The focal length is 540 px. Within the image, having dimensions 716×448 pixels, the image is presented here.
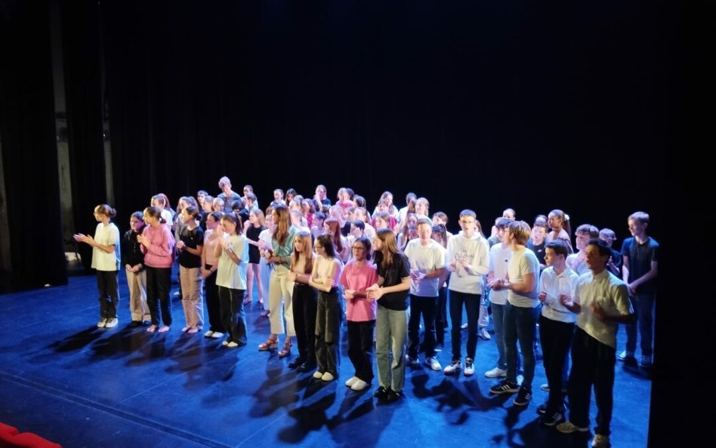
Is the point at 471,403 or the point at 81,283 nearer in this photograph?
the point at 471,403

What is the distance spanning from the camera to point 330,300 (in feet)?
17.8

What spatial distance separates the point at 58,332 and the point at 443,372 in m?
5.18

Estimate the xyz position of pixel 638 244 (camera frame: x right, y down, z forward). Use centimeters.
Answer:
(308, 23, 590)

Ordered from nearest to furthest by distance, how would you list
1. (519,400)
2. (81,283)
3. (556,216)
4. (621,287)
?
(621,287) < (519,400) < (556,216) < (81,283)

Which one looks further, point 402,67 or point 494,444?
point 402,67

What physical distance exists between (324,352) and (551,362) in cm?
227

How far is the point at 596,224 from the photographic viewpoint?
9250 millimetres

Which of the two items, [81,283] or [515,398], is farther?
[81,283]

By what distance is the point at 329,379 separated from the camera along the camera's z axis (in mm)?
5555

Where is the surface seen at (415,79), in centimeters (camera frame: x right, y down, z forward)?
(116, -292, 1084)

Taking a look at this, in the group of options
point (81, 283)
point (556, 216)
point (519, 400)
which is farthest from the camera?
point (81, 283)

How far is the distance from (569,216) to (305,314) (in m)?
5.84

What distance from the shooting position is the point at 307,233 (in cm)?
568

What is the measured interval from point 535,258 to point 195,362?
3.89 meters

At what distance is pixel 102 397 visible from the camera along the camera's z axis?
5285mm

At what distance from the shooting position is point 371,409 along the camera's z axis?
195 inches

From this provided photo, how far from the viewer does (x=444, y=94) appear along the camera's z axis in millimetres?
10555

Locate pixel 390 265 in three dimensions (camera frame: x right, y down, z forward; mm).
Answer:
(306, 389, 5004)

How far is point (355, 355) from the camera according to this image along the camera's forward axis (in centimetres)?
532

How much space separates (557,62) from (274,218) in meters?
6.05

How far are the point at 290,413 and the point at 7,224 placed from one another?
31.5 ft

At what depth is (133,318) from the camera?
7457 mm
